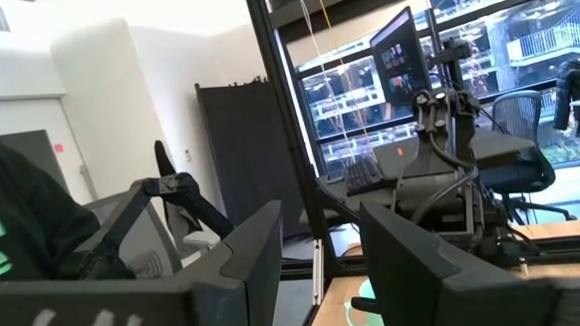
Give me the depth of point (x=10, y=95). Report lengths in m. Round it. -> 3.2 m
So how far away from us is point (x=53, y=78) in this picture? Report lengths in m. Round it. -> 3.5 m
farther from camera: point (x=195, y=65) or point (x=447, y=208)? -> point (x=195, y=65)
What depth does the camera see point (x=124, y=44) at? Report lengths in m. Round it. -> 3.2 m
